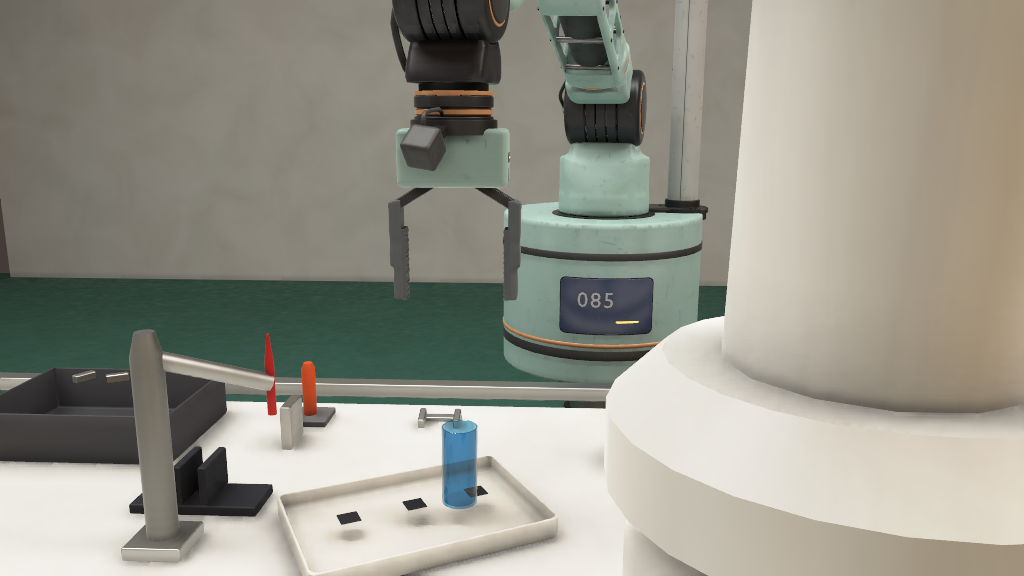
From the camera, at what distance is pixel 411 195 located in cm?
65.7

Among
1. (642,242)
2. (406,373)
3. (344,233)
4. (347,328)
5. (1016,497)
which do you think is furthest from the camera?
(344,233)

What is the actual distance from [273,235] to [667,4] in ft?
9.968

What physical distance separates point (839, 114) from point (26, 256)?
21.223 ft

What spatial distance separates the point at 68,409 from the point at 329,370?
8.781ft

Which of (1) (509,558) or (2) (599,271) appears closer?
(1) (509,558)

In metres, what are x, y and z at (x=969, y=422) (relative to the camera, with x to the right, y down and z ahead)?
(0.161, 0.047, 0.285)

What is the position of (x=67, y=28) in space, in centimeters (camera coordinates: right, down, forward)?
(-294.4, -171.9, 535.1)

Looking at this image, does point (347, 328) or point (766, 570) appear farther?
point (347, 328)

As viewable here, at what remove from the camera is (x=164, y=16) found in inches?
208.89

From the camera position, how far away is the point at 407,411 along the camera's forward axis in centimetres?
101.8

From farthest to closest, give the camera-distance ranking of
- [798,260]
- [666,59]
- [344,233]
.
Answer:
[344,233], [666,59], [798,260]

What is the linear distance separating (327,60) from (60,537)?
196.13 inches

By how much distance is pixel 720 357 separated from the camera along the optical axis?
360 millimetres

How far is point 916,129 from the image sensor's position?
0.871 feet

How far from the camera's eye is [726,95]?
17.216 ft

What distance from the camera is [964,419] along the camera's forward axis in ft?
0.943

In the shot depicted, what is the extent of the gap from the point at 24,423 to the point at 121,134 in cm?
523.2

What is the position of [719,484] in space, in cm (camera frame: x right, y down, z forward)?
(7.4, 7.0, 28.9)

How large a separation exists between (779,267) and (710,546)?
0.107 meters

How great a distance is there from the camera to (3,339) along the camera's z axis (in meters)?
4.151

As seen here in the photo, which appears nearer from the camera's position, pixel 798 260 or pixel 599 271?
pixel 798 260

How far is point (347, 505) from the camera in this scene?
0.762 m
